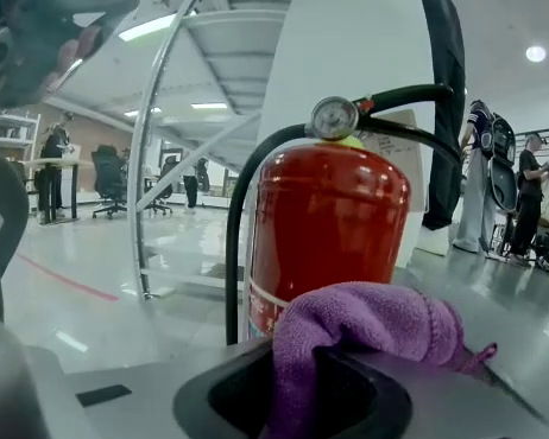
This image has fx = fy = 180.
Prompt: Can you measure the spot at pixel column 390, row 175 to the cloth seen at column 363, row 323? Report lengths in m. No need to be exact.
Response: around 0.09 meters

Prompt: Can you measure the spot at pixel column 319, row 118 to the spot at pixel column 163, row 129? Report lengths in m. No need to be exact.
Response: around 0.63 meters

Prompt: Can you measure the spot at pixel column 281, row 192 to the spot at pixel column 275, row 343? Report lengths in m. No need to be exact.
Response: around 0.09 meters

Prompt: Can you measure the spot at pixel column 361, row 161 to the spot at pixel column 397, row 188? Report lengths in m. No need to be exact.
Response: around 0.03 meters

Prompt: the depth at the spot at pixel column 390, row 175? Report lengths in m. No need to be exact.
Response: around 0.10 meters

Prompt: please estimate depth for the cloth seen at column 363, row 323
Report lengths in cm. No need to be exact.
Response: around 7 centimeters

